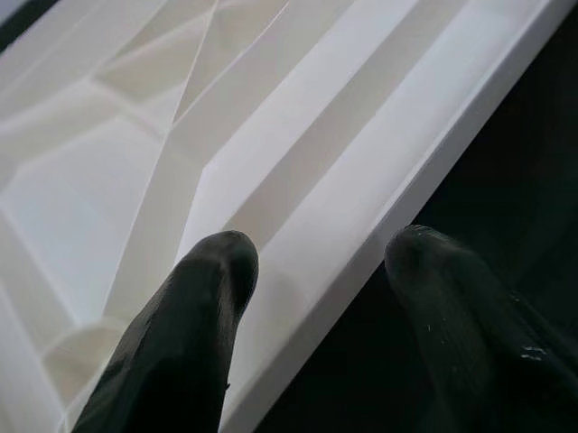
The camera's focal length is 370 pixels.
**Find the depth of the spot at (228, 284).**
The spot at (228, 284) is at a depth of 7.4 cm.

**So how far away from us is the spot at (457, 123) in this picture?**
The camera is separated from the spot at (457, 123) by 13.4 cm.

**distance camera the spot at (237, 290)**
The depth of the spot at (237, 290) is 7.9 cm.

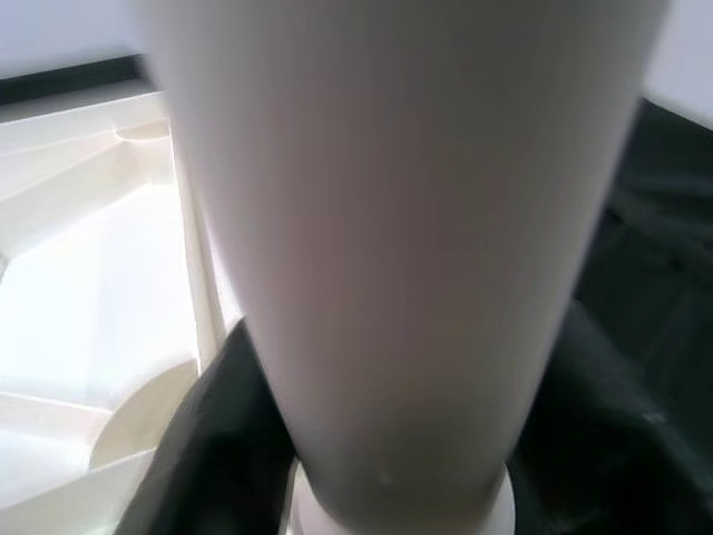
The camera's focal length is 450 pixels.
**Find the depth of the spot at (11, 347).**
The spot at (11, 347) is at a depth of 22.1 cm.

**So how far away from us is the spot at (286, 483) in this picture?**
The camera is separated from the spot at (286, 483) by 6.4 cm.

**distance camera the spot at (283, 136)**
The depth of the spot at (283, 136) is 4.7 cm.

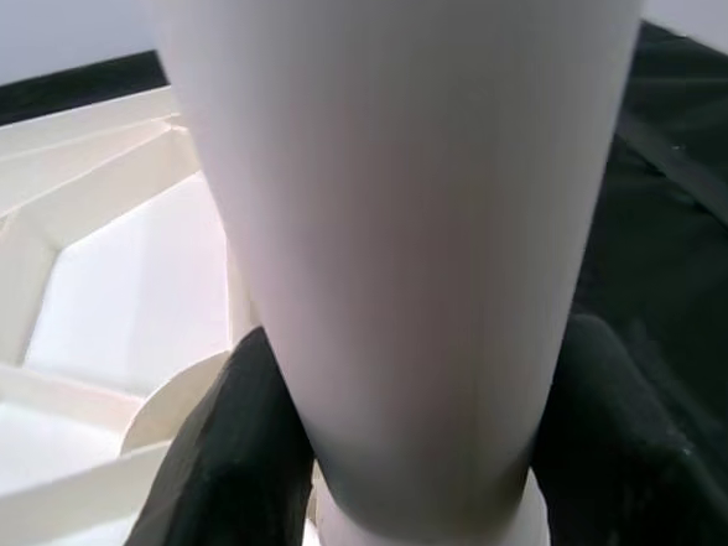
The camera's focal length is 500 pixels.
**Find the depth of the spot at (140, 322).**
The spot at (140, 322) is at a depth of 24.6 cm.

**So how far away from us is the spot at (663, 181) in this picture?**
The camera is separated from the spot at (663, 181) by 30.6 cm.

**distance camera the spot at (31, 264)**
The depth of the spot at (31, 264) is 28.1 cm.

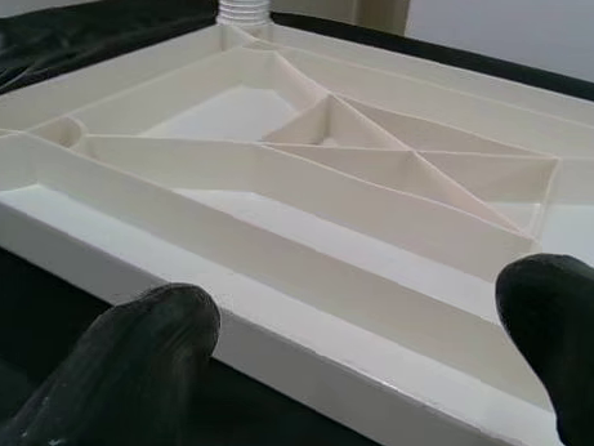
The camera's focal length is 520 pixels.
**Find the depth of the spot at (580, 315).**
The spot at (580, 315) is at a depth of 7.6 cm.

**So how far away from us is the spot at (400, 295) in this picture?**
The camera is separated from the spot at (400, 295) by 15.0 cm.

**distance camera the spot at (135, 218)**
The depth of the spot at (135, 218) is 19.2 cm.

